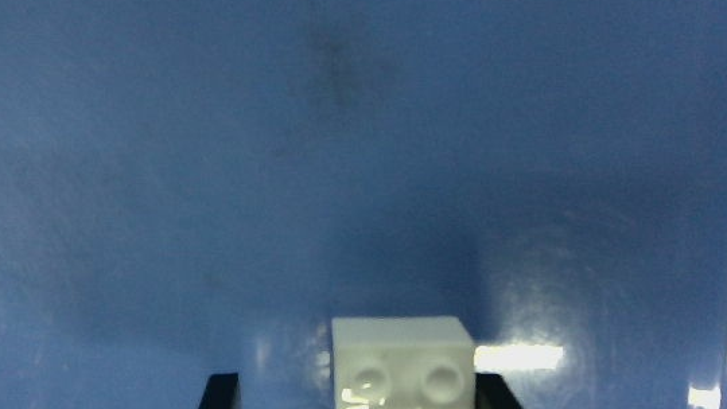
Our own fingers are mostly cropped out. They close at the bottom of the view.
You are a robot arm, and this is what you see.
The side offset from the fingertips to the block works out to 1 centimetre right.
